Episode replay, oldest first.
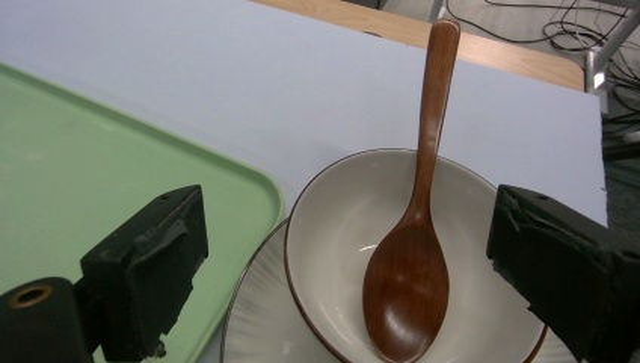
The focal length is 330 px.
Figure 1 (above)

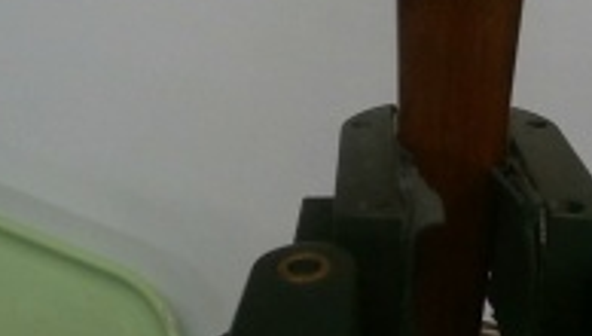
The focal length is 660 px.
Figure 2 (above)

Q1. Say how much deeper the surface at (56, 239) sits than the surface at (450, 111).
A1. The surface at (56, 239) sits 141 mm further back.

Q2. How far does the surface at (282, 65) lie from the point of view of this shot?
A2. Close to 242 mm.

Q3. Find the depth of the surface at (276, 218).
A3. About 227 mm from the camera.

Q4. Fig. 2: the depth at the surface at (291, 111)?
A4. The depth is 236 mm.

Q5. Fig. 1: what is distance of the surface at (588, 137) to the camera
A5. Depth: 293 mm.

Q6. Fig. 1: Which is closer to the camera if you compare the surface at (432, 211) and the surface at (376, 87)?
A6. I'd say the surface at (432, 211).

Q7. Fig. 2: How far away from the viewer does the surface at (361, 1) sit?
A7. Close to 244 mm.

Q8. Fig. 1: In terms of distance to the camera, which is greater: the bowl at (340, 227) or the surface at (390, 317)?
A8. It's the bowl at (340, 227).

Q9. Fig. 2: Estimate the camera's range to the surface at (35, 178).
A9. Somewhere near 242 mm.

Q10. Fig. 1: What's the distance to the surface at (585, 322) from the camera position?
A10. That's 65 mm.

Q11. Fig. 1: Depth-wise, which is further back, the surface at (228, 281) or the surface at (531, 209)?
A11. The surface at (228, 281) is farther.

